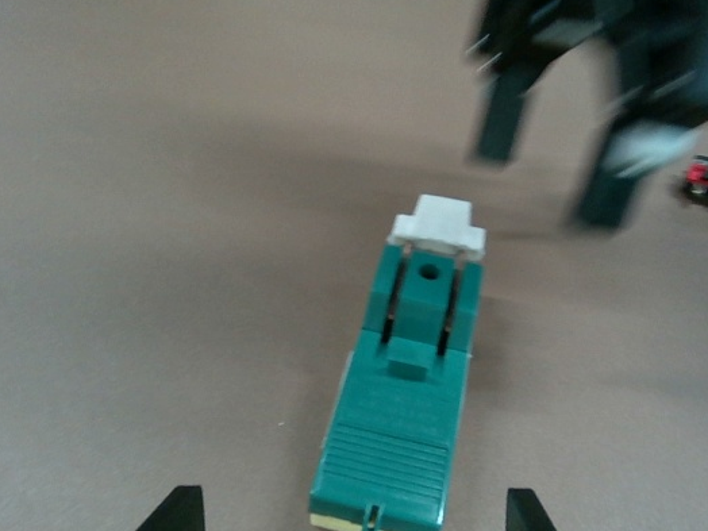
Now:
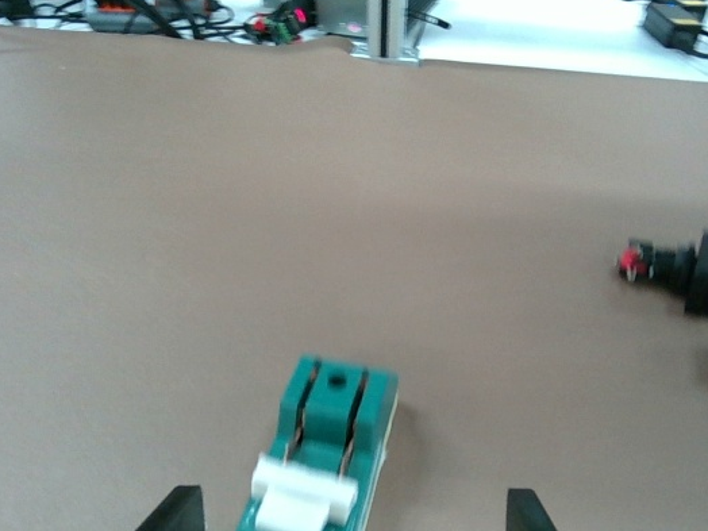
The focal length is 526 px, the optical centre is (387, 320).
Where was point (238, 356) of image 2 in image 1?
[294, 254]
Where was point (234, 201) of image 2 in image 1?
[268, 94]
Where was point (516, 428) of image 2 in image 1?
[593, 337]
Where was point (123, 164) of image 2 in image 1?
[138, 47]
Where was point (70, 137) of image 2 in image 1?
[73, 13]
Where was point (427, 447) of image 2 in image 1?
[504, 352]
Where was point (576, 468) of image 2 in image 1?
[656, 377]
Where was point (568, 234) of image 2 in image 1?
hidden
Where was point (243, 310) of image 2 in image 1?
[294, 207]
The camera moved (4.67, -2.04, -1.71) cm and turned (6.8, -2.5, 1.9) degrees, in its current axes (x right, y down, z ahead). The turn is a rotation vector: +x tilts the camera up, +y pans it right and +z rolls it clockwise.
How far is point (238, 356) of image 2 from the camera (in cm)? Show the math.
Same point in image 1: (294, 254)
Lens distortion: small
Without the rotation = (294, 254) rotated by (-6.8, 2.5, -1.9) degrees = (317, 320)
Shift in x = 317 - 238 = 79 px
Pixels from centre = 317 - 387 = -70 px
Depth = (focal length * move right - pixels from centre * move ahead) / shift = (526 * 4.67 - (-70) * (-1.71)) / 79 = (2456.42 - 119.7) / 79 = 2336.72 / 79 = 29.6 cm
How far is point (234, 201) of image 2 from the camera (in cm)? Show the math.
Same point in image 1: (268, 94)
Lens distortion: small
Without the rotation = (268, 94) rotated by (-6.8, 2.5, -1.9) degrees = (290, 170)
Shift in x = 290 - 234 = 56 px
Pixels from centre = 290 - 387 = -97 px
Depth = (focal length * move right - pixels from centre * move ahead) / shift = (526 * 4.67 - (-97) * (-1.71)) / 56 = (2456.42 - 165.87) / 56 = 2290.55 / 56 = 40.9 cm
